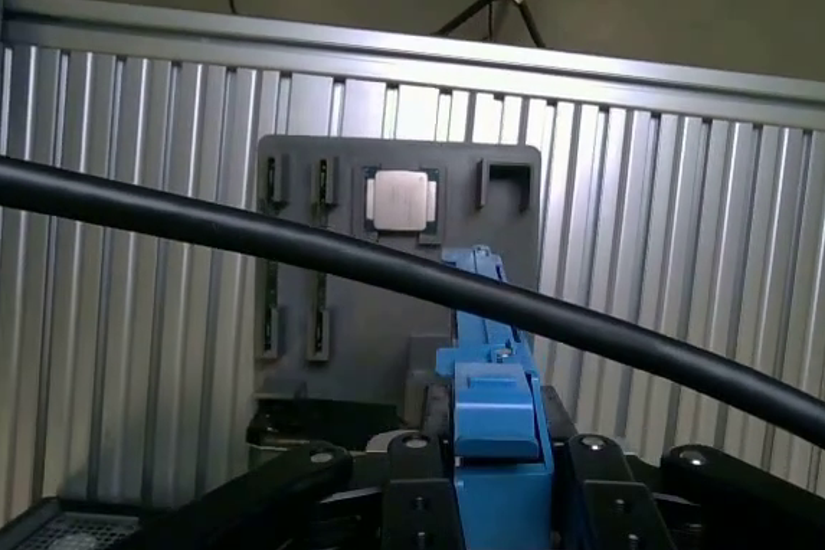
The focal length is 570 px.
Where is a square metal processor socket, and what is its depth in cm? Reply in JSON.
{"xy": [398, 196], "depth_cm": 40.3}
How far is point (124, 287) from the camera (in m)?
0.42
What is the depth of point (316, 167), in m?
0.39
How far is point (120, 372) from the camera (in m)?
0.42
